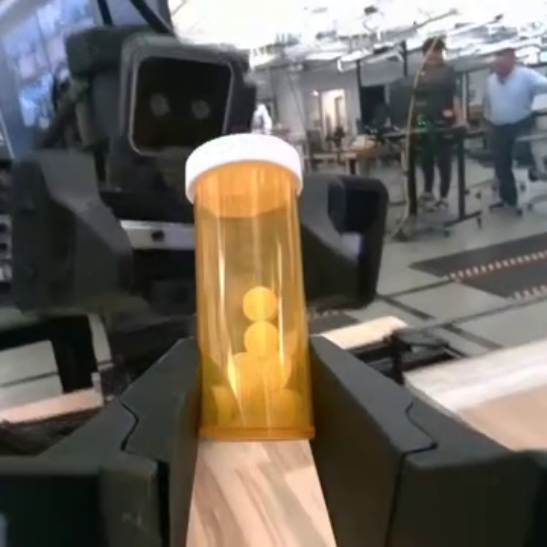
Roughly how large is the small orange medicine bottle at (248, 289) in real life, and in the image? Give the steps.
Real size ≈ 6.3 cm
Endpoints: (241, 134), (256, 439)
Size in pixels = √((256 - 241)² + (439 - 134)²) = 305 px
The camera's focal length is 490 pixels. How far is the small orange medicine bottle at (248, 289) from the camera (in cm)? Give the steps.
Depth = focal length × real size / size in pixels = 490 × 6.3 / 305 = 10.1 cm
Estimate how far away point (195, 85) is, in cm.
21.4
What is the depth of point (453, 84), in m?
4.56
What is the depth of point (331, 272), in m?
0.15
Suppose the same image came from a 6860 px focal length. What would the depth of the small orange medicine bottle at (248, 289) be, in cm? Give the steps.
Depth = focal length × real size / size in pixels = 6860 × 6.3 / 305 = 141.7 cm
